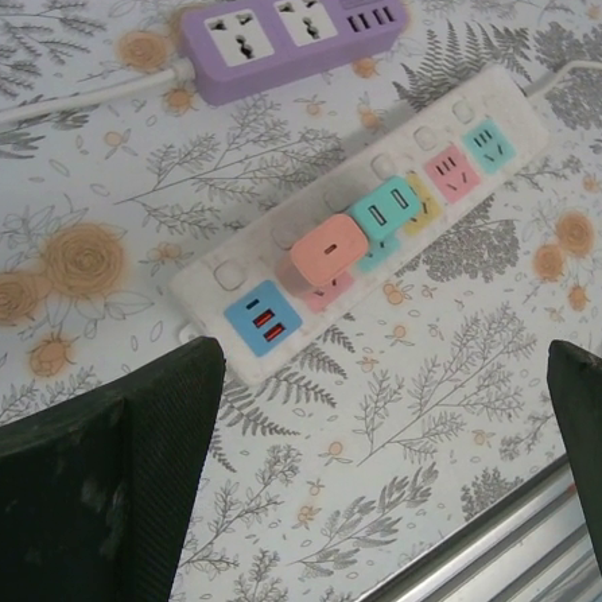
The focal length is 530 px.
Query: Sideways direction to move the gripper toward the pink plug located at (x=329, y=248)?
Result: left
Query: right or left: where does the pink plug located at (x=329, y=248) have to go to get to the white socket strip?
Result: right
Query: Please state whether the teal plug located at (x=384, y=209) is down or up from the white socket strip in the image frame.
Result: down
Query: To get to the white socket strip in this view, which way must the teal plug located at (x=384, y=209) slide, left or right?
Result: right
